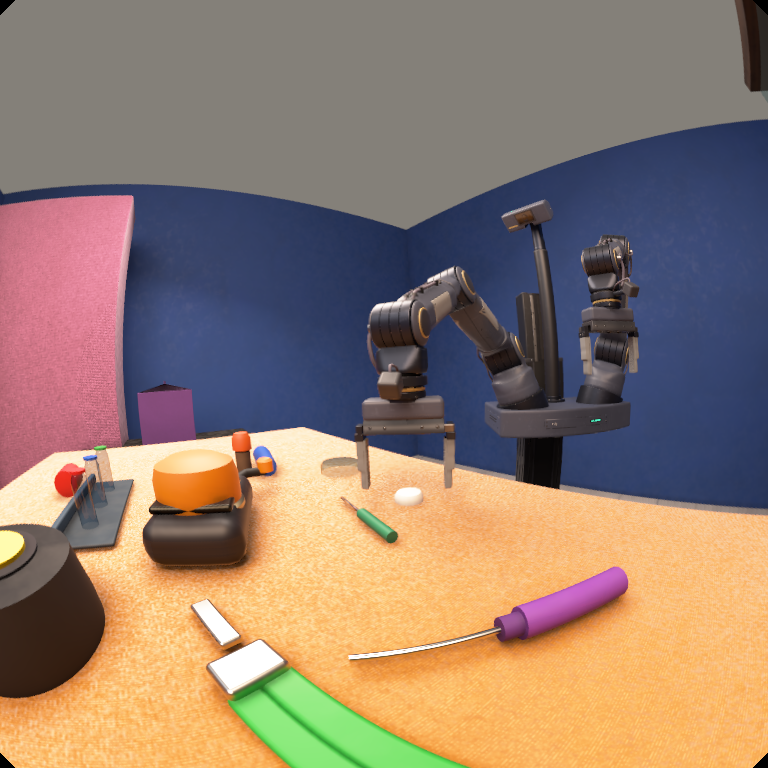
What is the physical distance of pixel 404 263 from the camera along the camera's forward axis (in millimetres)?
3414

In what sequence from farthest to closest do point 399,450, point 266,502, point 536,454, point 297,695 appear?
1. point 399,450
2. point 536,454
3. point 266,502
4. point 297,695

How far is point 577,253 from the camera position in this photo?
6.442 ft

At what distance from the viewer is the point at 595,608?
6.50 inches

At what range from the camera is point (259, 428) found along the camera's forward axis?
8.079 ft

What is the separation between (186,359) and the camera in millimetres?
2099

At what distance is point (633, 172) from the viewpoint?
1.452 meters

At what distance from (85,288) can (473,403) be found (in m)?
3.092

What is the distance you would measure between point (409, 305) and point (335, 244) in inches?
110.76

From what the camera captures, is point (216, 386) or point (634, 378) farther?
point (216, 386)

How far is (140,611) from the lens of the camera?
17.1 centimetres

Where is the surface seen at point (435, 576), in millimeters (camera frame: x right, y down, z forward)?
(49, 183, 264)

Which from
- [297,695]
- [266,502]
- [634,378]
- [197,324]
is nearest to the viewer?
[297,695]

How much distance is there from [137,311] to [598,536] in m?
2.686

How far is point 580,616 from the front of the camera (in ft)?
0.536

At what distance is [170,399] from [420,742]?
1587 mm

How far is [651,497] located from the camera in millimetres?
1591

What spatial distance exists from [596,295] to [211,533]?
0.724 meters

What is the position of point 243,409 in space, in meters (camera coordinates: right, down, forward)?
(-1.118, 0.203, 2.382)

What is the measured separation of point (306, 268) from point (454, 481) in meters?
2.618

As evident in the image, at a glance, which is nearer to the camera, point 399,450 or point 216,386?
point 216,386

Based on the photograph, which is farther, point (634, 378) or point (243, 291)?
point (243, 291)

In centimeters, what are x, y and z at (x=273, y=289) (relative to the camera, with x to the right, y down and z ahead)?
(-93.4, -79.8, 252.4)
